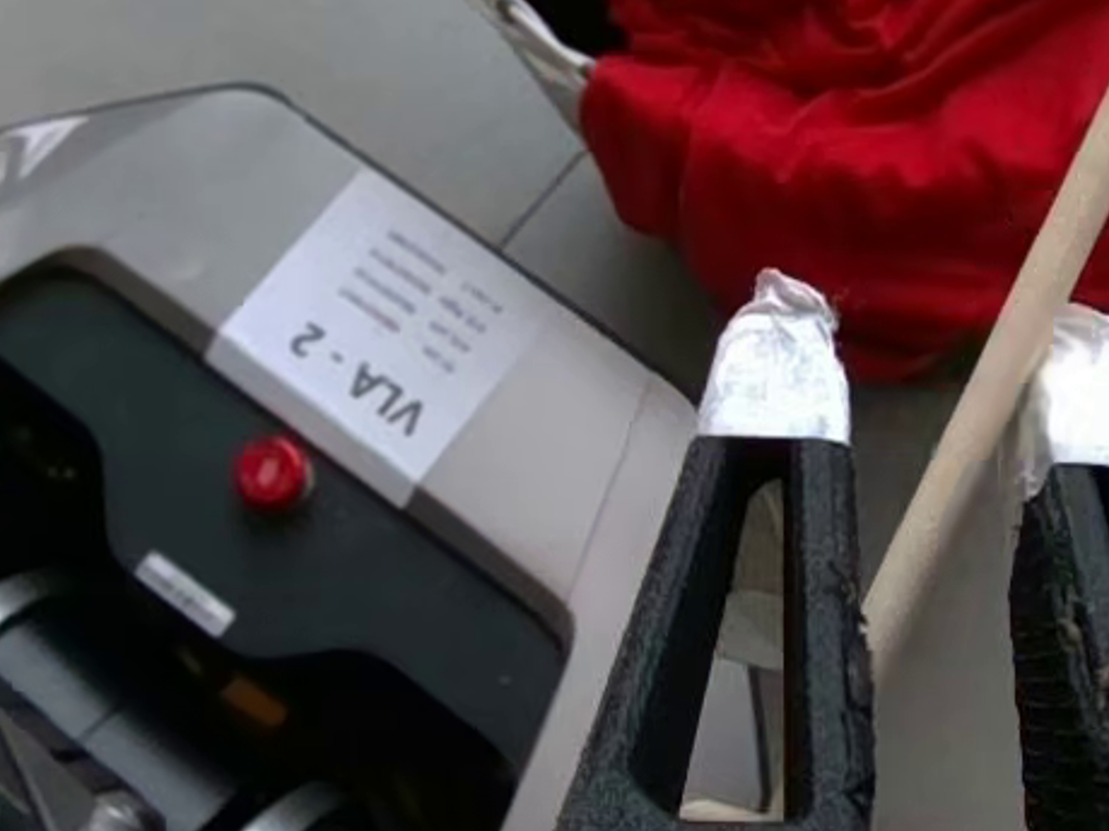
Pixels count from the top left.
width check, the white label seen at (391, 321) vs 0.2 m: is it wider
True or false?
False

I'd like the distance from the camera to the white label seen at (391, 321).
Around 60.1 cm.

